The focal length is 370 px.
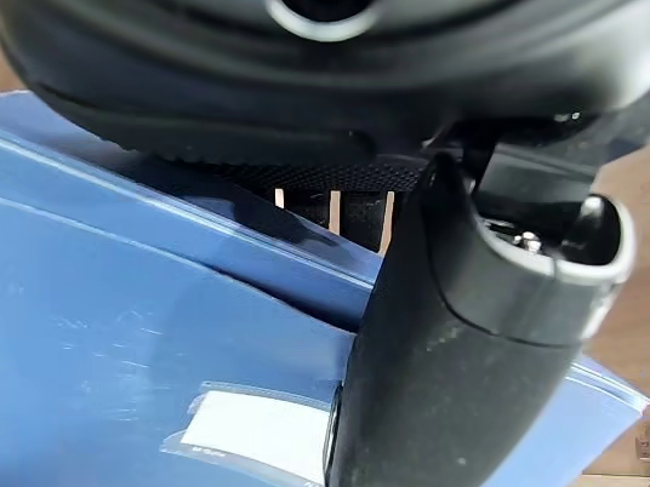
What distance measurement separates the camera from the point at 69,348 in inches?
4.41

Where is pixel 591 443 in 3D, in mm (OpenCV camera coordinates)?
(95, 72, 124)

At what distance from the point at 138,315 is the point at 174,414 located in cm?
4.0

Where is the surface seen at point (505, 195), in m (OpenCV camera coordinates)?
(0.028, -0.007, 0.056)

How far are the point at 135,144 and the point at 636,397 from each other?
15.8cm

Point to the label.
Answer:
(250, 429)

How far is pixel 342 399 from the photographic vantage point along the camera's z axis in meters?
0.093

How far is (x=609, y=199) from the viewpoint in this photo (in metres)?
0.058

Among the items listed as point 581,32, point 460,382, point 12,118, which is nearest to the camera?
point 581,32

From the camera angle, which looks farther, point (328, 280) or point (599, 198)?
point (328, 280)

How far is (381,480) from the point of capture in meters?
0.080

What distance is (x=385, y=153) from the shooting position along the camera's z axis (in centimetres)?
6.2

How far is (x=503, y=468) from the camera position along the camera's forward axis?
130 millimetres

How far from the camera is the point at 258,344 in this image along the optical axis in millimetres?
101

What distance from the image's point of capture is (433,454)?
72 millimetres

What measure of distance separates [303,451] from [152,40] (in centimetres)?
11.0

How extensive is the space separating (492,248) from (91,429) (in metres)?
0.145

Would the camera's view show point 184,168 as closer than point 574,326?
No
